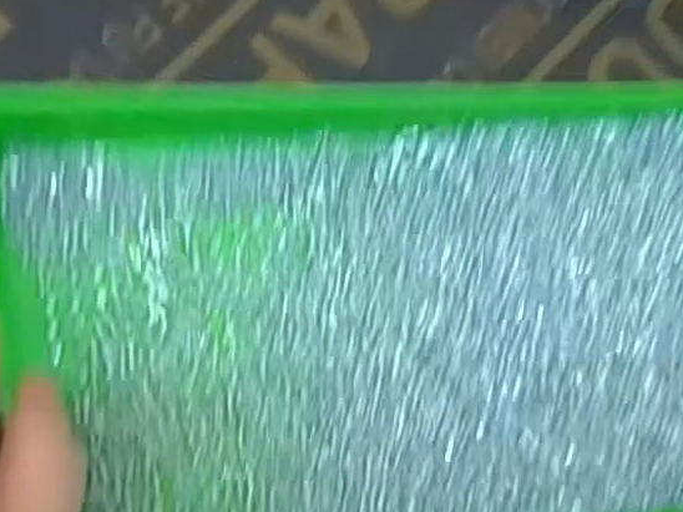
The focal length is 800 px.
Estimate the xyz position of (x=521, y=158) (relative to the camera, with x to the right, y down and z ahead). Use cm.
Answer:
(6.3, -3.3, 28.1)

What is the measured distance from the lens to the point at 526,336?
0.26 m

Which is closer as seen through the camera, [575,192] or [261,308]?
[261,308]

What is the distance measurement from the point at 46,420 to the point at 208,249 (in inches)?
2.86

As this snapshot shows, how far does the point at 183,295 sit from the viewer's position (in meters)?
0.25

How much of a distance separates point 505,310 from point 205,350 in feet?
0.33

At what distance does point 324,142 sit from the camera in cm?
26.8

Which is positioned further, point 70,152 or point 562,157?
point 562,157

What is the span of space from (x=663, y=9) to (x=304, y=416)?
0.23 m

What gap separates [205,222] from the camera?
0.26m

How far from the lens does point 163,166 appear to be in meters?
0.26

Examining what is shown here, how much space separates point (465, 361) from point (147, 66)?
166mm

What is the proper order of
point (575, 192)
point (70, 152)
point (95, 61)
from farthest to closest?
point (95, 61), point (575, 192), point (70, 152)

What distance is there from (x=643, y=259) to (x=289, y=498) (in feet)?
0.51

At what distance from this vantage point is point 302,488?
242mm

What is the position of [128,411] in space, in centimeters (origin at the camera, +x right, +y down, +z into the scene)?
(-6.1, 4.6, 23.5)

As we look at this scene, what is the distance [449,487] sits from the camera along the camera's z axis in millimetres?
248

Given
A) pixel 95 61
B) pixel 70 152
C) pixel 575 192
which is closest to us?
pixel 70 152

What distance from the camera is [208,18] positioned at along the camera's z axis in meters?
0.33

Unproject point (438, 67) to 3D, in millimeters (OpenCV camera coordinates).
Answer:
(39, -72, 327)

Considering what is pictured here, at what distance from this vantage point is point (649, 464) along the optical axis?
266 mm

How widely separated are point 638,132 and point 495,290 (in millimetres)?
87
